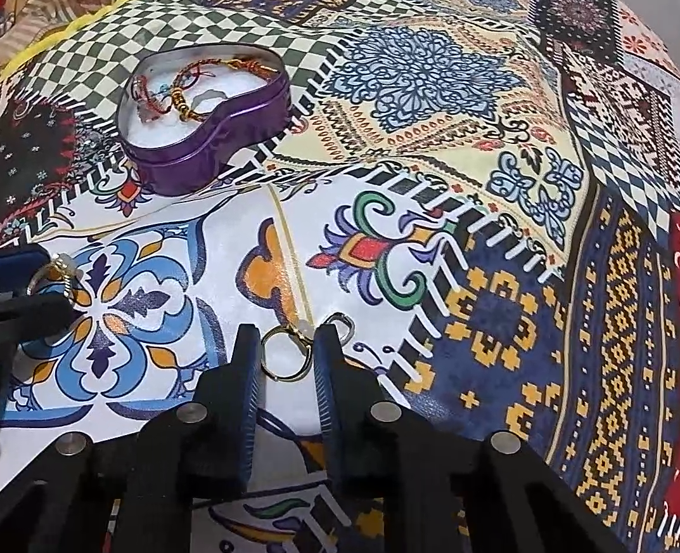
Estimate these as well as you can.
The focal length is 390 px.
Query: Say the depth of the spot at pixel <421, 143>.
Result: Roughly 18.7 centimeters from the viewpoint.
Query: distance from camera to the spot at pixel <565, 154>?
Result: It's about 17.7 centimeters away.
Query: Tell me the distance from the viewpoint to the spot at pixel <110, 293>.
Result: Maybe 12.0 centimeters.
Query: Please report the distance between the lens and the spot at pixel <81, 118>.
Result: Its depth is about 20.8 centimeters.
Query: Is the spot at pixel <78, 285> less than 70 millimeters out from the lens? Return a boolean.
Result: False
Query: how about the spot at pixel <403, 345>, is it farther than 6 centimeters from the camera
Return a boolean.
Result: True
